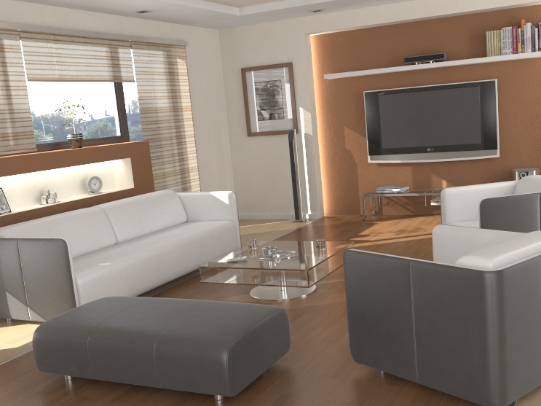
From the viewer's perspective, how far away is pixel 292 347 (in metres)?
3.82

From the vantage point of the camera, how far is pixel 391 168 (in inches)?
315

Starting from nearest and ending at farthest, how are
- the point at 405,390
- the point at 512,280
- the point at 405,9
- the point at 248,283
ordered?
the point at 512,280 < the point at 405,390 < the point at 248,283 < the point at 405,9

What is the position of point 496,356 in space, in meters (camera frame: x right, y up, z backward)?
(0.96, -0.65, -2.66)

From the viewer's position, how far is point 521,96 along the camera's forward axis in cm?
714

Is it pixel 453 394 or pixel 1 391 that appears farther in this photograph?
pixel 1 391

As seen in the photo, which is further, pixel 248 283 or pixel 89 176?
pixel 89 176

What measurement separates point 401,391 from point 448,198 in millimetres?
2470

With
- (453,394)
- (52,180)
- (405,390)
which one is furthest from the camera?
(52,180)

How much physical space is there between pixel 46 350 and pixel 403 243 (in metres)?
3.80

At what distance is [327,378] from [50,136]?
13.7ft

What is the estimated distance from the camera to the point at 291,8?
7.24 metres

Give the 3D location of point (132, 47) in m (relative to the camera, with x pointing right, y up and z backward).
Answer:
(-1.46, 1.65, -7.04)

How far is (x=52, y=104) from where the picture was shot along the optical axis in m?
6.41

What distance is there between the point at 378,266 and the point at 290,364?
2.76 feet

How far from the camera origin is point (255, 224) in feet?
27.3

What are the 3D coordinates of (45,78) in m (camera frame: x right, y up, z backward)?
(-2.02, 1.12, -5.99)

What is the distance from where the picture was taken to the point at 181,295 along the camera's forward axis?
17.1 ft

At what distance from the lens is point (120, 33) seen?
6903 millimetres

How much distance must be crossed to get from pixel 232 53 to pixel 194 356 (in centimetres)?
601

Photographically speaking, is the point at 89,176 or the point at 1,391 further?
the point at 89,176

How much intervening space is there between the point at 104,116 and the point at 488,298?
5.30 metres

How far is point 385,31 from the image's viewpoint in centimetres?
776
